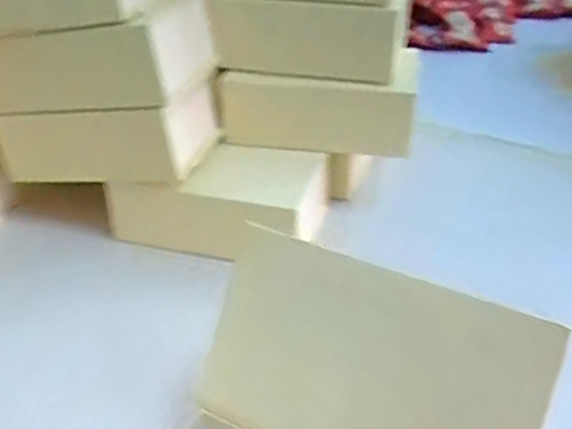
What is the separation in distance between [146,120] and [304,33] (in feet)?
0.45

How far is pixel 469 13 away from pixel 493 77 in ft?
0.59

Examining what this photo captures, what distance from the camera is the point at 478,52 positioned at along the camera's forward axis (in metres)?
0.91

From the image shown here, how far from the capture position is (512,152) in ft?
2.25

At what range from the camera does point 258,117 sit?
0.55 meters

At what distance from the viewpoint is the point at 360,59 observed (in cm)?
51.4

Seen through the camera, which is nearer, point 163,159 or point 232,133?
point 163,159

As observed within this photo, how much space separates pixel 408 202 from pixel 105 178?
1.005 feet

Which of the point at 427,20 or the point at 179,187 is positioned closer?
the point at 179,187

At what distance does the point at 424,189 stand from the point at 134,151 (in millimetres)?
307

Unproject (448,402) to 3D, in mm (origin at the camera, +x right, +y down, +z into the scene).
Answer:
(77, 89, 316)

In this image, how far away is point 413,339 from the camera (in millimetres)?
315

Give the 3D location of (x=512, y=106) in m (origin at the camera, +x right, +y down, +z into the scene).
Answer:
(0.277, -0.132, 0.815)

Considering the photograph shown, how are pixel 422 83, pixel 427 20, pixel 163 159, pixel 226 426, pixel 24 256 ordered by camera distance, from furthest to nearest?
pixel 427 20 → pixel 422 83 → pixel 24 256 → pixel 163 159 → pixel 226 426

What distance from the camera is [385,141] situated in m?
0.53

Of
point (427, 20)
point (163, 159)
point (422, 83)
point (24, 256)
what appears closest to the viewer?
point (163, 159)

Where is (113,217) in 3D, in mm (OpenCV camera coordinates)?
(-143, 3, 548)

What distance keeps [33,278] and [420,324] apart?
36.9cm

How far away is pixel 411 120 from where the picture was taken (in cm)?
52.1

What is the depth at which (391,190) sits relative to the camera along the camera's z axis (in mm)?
678

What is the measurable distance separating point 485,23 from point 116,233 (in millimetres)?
668

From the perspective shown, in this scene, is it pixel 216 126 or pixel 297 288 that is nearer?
pixel 297 288

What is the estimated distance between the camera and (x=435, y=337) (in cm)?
31.0
